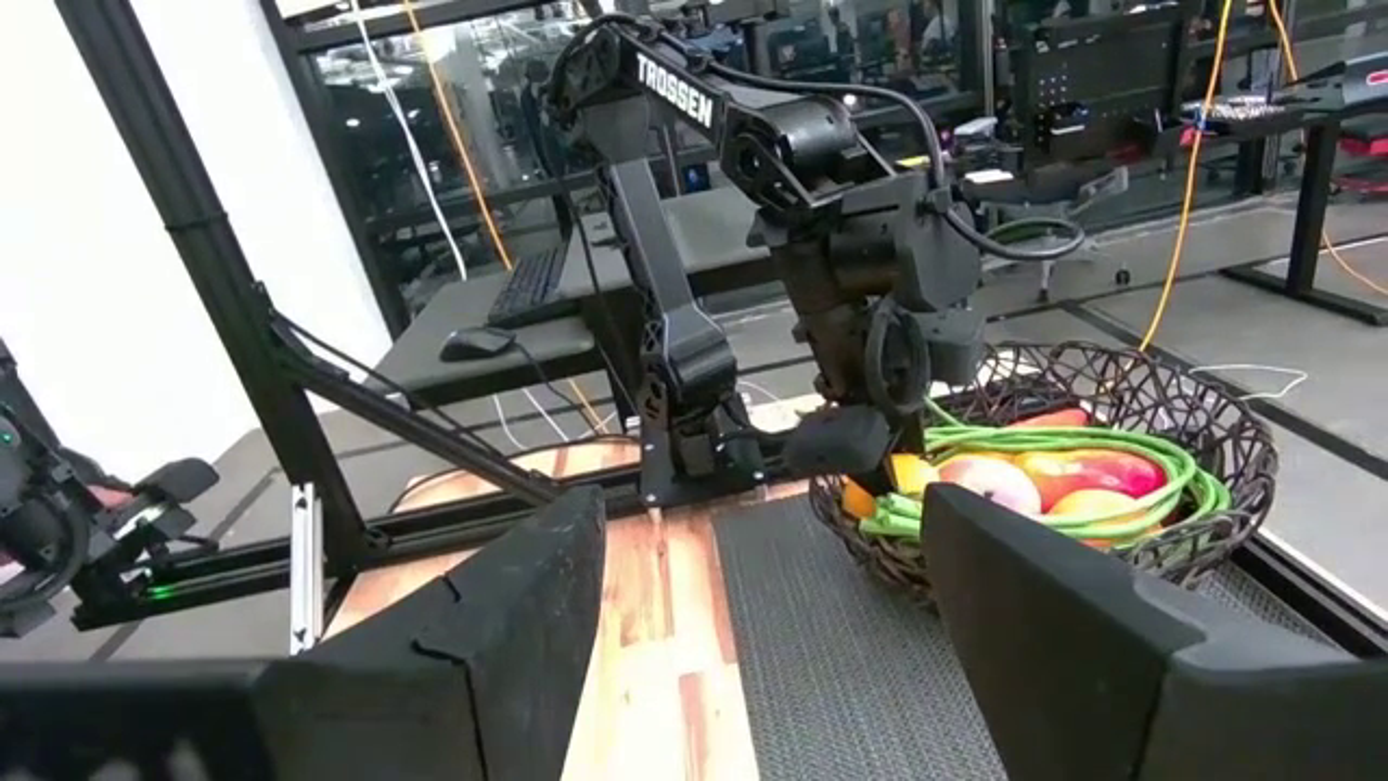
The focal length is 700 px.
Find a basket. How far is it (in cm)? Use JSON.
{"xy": [1154, 400], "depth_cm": 58.6}
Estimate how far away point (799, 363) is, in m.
3.045
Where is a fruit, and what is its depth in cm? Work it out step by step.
Position in the image: (1063, 469)
Opposite edges: (1034, 482), (1156, 465)
Apparent span = √((1156 − 1034)² + (482 − 465)²) = 123 px
True span ≈ 8.7 cm
Distance = focal length × true span ÷ apparent span = 700 × 8.7 ÷ 123 = 49.5 cm
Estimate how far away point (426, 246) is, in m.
3.648
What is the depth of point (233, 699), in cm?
3.5
